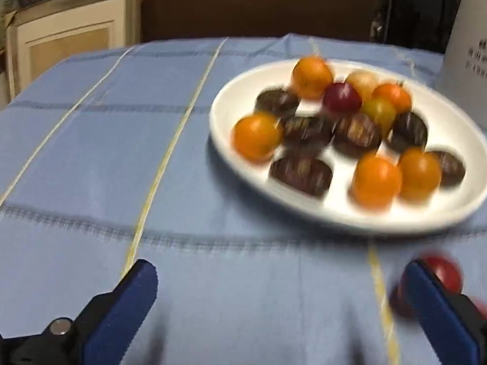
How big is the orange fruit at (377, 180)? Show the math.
Actual size ≈ 3.6 cm
Edges: (368, 208), (385, 158)
Size in pixels = √((385 - 368)² + (208 - 158)²) = 53 px
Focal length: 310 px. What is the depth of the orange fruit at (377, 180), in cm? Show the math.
Depth = focal length × actual size / size in pixels = 310 × 3.6 / 53 = 21.1 cm
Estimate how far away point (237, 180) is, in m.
0.23
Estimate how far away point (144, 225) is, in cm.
19.6
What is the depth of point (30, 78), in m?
0.86
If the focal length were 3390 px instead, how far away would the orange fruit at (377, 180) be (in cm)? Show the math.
Depth = focal length × actual size / size in pixels = 3390 × 3.6 / 53 = 230.3 cm
